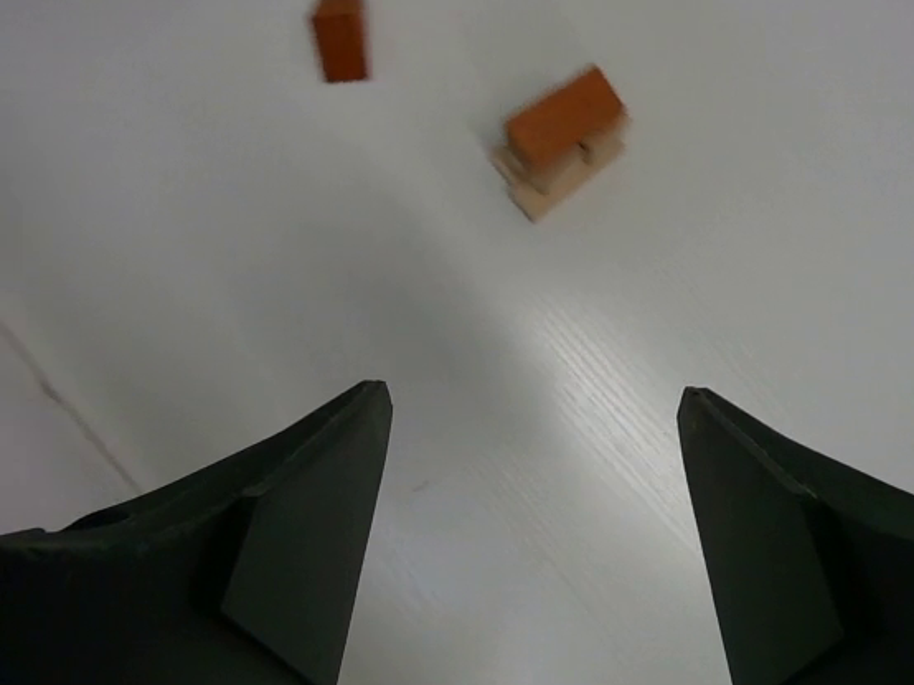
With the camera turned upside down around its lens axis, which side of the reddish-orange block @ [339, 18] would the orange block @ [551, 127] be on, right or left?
left

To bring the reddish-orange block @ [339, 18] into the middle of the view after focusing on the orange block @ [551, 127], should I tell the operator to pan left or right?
left

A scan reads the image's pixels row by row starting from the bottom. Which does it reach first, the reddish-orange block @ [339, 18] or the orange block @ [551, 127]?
the orange block

